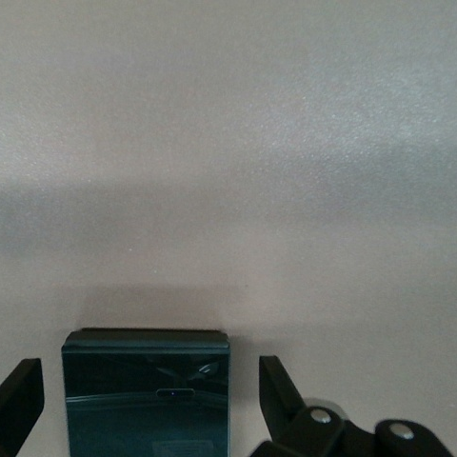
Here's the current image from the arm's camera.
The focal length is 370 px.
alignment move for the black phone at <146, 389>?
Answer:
left by 0.001 m, down by 0.005 m
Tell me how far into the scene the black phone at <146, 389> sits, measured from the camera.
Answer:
0.151 m
